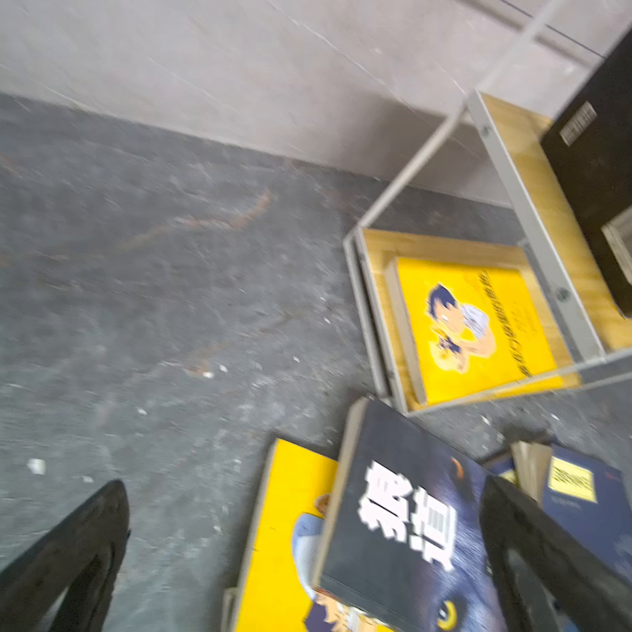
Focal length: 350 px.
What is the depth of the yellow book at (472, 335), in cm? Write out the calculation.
True size: about 13.5 cm
Endpoints: (452, 264), (488, 388)
Apparent size = sqrt((488 - 452)^2 + (388 - 264)^2) = 129 px
Distance = focal length * true size / apparent size = 350 * 13.5 / 129 = 36.6 cm
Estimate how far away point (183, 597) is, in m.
0.25
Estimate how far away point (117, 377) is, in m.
0.28
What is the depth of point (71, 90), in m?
0.37
